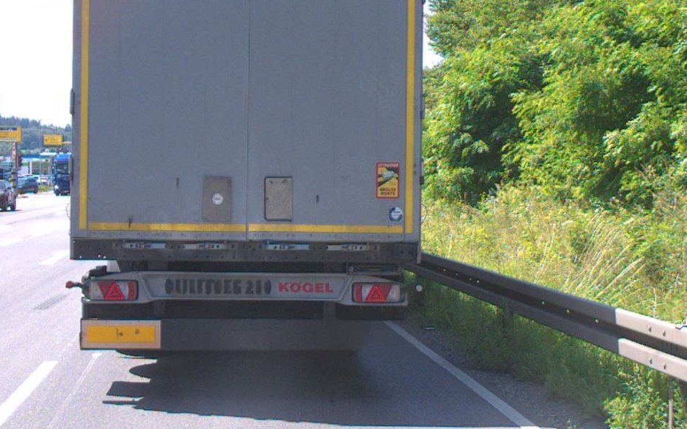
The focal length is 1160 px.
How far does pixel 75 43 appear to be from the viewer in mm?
8165

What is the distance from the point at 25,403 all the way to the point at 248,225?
1.99m

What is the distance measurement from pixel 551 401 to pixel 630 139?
11928mm

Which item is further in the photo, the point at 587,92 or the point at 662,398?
the point at 587,92

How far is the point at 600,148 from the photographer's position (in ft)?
70.2

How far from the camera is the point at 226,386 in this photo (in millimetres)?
8974

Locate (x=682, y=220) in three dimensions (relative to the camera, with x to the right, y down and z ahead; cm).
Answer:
(429, 8, 1509)

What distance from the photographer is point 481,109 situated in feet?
96.9

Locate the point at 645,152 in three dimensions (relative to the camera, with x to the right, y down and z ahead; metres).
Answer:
(5.24, -1.04, 20.61)

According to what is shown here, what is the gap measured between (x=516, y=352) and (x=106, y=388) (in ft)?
12.3

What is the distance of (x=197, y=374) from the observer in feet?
31.4

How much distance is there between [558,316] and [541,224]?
1194cm

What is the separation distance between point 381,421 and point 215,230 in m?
1.72

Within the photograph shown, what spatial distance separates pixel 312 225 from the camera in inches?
328

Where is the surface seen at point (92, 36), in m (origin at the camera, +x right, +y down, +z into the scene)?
(-1.79, -1.22, 8.15)

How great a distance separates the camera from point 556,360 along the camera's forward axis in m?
9.71

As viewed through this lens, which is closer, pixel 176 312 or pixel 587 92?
pixel 176 312

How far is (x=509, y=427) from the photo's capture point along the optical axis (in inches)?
307

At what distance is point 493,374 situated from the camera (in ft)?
33.0

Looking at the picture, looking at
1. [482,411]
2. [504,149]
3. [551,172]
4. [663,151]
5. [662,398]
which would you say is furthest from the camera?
[504,149]

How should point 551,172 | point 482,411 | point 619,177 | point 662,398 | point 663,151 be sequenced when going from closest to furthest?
1. point 662,398
2. point 482,411
3. point 663,151
4. point 619,177
5. point 551,172

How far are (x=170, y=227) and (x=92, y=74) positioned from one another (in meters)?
1.18

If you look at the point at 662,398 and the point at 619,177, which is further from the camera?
the point at 619,177
